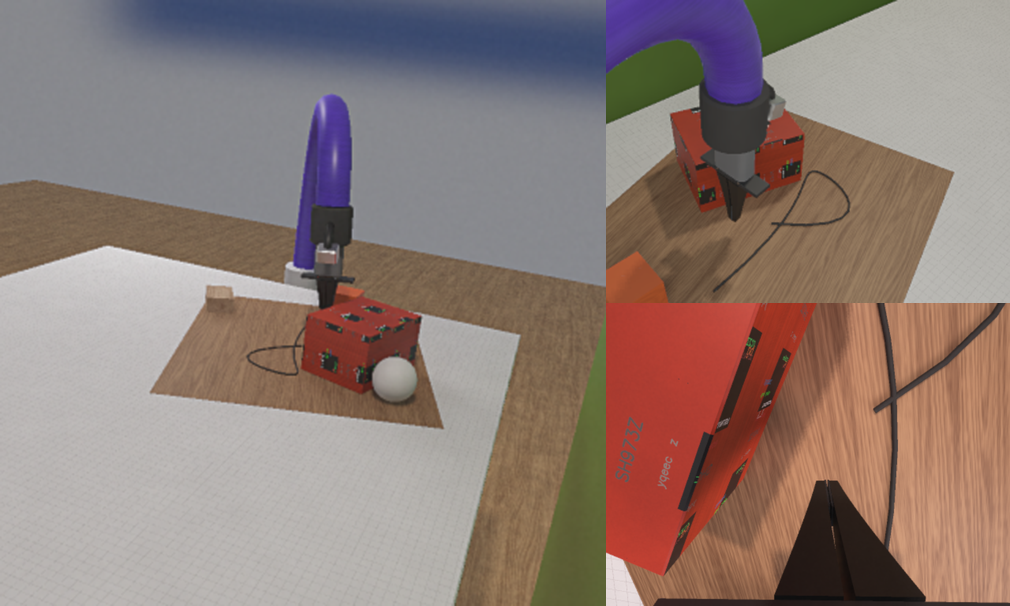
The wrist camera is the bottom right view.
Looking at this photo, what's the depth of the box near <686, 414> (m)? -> 0.073 m
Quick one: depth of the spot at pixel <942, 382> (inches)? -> 6.1 in
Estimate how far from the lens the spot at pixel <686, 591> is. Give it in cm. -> 21.6 cm
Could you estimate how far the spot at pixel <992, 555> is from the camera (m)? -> 0.186 m
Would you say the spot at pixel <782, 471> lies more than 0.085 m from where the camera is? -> yes
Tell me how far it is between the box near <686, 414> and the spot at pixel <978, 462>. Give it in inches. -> 6.9 in
